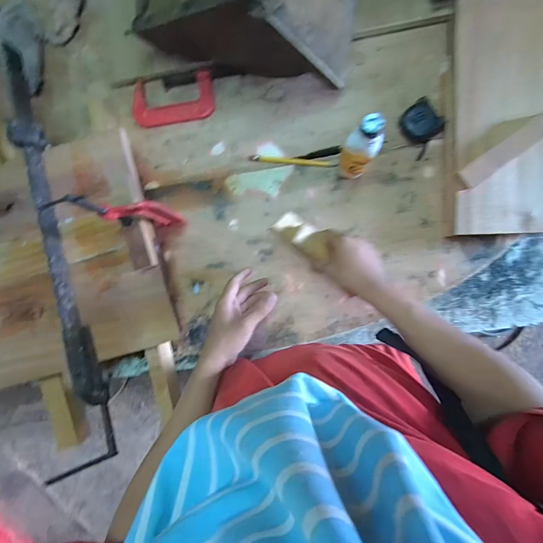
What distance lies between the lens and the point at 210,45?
60.2 centimetres

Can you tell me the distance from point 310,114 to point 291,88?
0.215ft

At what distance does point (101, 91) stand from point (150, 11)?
0.22 metres

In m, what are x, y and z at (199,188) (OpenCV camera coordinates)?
(-0.150, -0.173, 0.665)

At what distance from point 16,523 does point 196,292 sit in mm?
1650

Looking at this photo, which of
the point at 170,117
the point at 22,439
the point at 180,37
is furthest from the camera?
the point at 22,439

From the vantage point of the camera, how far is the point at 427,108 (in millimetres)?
590

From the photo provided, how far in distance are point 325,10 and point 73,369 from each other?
0.74 meters

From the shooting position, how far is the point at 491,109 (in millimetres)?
574

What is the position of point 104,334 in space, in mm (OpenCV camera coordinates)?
(-322, 121, 614)

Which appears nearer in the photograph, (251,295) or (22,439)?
(251,295)

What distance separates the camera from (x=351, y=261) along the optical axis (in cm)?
47.2

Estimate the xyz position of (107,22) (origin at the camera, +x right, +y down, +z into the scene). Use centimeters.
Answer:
(-33.2, -50.4, 64.5)

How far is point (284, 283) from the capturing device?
65.2 cm

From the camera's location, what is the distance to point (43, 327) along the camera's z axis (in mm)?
628

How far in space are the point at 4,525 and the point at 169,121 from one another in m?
1.89

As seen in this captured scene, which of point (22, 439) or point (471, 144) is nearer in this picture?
point (471, 144)

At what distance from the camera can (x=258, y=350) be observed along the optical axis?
0.66 metres

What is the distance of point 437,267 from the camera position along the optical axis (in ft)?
2.06

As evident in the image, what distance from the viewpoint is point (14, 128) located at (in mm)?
548

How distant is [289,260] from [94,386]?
438 millimetres

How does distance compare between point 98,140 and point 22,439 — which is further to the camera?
point 22,439

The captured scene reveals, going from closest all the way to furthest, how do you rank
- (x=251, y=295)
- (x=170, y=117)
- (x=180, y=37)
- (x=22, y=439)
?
(x=251, y=295) → (x=180, y=37) → (x=170, y=117) → (x=22, y=439)
